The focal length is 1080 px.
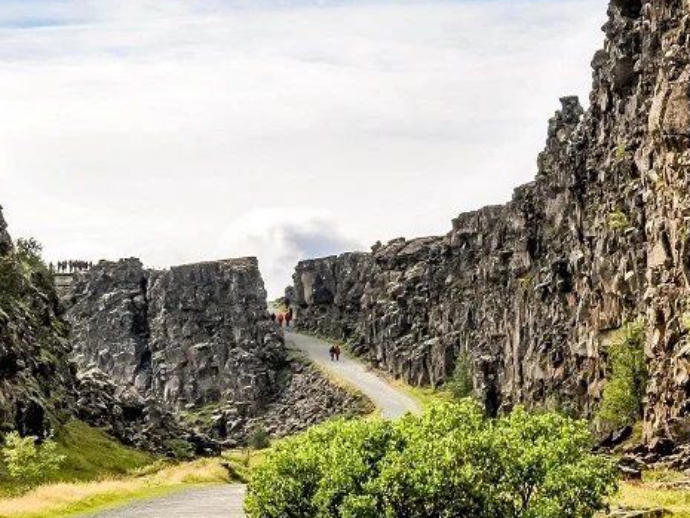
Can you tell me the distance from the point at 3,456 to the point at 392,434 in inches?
2039

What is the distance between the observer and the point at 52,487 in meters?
53.1

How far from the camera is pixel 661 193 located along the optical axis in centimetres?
7874

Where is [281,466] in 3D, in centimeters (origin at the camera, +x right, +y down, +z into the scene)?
(-158, 517, 2665)

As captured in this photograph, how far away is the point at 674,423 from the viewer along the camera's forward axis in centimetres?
6600

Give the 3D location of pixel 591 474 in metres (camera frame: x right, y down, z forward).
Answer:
(5.53, 4.83, 24.04)

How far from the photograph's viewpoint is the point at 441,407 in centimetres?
2656

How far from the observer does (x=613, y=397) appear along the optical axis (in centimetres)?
7755

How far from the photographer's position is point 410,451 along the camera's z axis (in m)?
24.6

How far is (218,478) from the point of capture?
69.8 m

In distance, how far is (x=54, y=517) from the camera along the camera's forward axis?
43186 millimetres

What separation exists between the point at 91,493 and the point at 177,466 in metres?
23.6

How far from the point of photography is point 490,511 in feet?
78.8

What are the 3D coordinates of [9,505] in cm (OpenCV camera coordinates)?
(-1345, 989, 4298)
